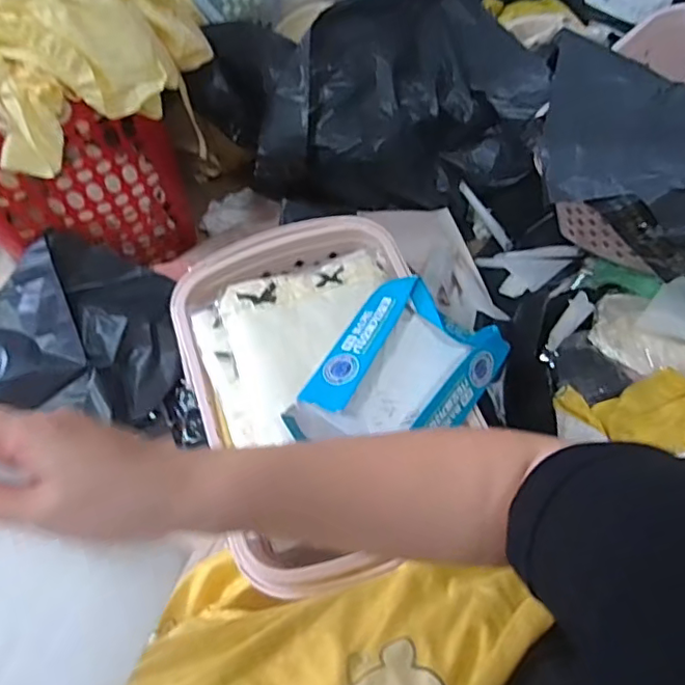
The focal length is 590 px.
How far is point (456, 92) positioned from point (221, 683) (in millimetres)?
904

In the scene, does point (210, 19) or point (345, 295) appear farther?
point (210, 19)

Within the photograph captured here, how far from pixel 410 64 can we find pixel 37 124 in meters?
0.591

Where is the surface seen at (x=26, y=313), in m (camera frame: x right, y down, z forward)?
(-0.463, -0.043, 0.914)

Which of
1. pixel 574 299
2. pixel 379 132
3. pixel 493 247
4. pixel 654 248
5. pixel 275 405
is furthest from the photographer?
pixel 493 247

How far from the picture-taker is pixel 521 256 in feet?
3.400

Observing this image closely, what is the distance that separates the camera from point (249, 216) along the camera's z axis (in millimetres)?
1109

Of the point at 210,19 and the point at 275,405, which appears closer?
the point at 275,405

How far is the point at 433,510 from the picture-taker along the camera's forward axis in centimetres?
34.4

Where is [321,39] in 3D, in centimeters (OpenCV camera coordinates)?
(-3.1, -47.0, 91.6)

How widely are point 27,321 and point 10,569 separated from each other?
0.691 m

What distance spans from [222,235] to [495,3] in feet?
2.194

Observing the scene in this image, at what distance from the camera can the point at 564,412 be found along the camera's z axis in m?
0.747

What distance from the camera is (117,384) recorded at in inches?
35.37

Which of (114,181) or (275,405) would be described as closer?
(275,405)

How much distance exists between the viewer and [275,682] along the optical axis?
416mm

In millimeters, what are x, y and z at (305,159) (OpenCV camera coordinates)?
(-56, -286, 927)

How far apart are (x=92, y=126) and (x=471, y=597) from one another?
28.49 inches

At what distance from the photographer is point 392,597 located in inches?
18.86

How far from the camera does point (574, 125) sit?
84.1cm

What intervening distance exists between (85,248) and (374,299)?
0.499 metres

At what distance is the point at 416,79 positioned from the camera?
3.206 ft

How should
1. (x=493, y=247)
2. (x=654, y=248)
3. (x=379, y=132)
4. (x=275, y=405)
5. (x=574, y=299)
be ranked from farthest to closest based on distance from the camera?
1. (x=493, y=247)
2. (x=379, y=132)
3. (x=574, y=299)
4. (x=654, y=248)
5. (x=275, y=405)
